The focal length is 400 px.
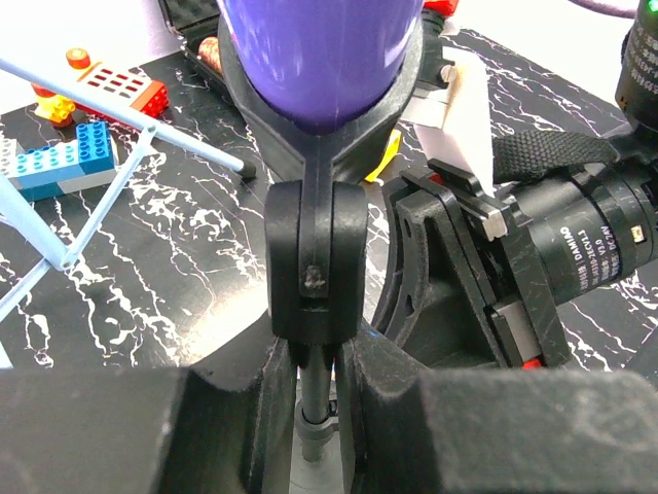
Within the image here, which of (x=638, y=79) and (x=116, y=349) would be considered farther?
(x=116, y=349)

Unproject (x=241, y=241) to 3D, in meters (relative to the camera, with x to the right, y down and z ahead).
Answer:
(-0.085, -0.010, 0.428)

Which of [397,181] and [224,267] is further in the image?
[224,267]

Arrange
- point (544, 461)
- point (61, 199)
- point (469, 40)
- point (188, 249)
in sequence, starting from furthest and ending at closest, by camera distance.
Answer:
point (469, 40) > point (61, 199) > point (188, 249) > point (544, 461)

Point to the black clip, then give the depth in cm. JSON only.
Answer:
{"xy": [316, 258], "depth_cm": 8.1}

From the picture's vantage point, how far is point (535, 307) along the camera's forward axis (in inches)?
5.77

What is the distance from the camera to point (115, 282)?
0.396 meters

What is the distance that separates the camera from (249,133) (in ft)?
1.725

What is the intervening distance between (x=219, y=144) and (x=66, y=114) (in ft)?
0.650

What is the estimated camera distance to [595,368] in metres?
0.360

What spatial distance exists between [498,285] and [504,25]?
68.5cm

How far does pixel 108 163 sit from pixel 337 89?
0.450 meters

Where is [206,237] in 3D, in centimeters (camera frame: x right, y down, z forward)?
(-12.3, -1.4, 43.0)

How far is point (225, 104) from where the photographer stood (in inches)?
21.97

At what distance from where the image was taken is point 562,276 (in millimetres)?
153

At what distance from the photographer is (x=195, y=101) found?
0.561m

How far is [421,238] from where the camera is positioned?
0.477 ft

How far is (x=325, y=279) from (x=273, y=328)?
2.3 cm
